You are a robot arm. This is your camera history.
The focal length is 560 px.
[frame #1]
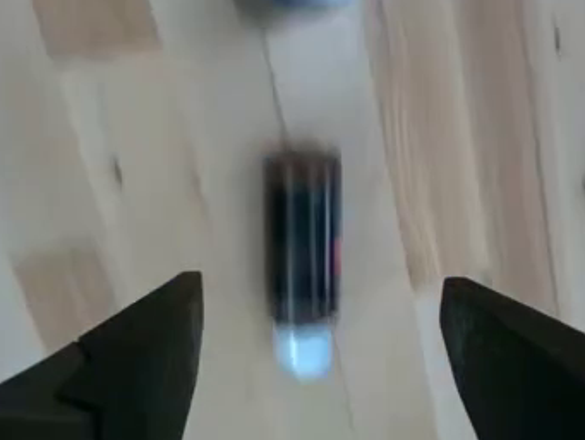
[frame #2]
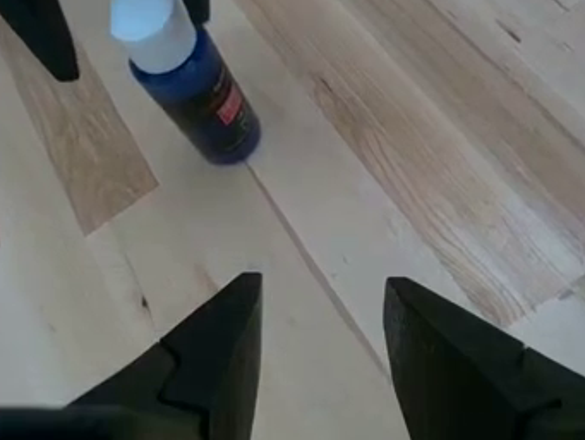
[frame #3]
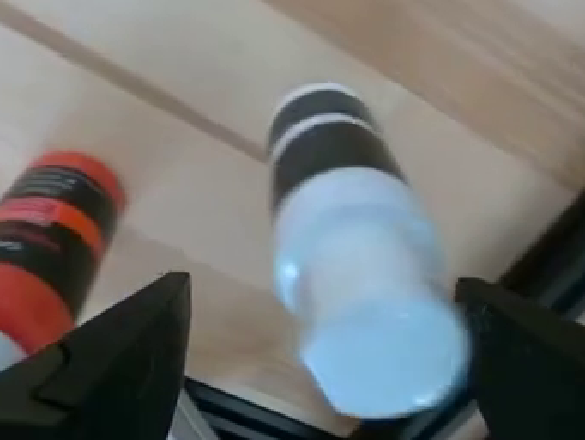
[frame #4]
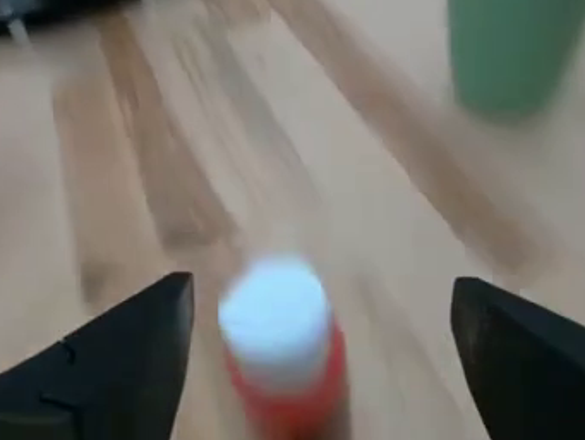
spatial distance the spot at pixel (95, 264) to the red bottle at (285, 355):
18.1 cm.
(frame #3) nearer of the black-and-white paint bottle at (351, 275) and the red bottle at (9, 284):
The black-and-white paint bottle.
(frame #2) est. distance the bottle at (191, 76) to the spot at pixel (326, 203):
8.4 cm.
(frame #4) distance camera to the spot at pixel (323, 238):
27.5 cm.
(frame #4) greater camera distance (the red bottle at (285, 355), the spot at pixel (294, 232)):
The spot at pixel (294, 232).
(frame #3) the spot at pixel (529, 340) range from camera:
8.1 cm.
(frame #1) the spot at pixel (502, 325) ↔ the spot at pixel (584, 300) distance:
26.0 cm.
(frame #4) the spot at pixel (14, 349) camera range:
25.4 cm.
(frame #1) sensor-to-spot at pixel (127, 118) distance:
23.7 cm.
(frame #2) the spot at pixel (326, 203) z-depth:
25.8 cm.
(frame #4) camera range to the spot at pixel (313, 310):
13.3 cm.
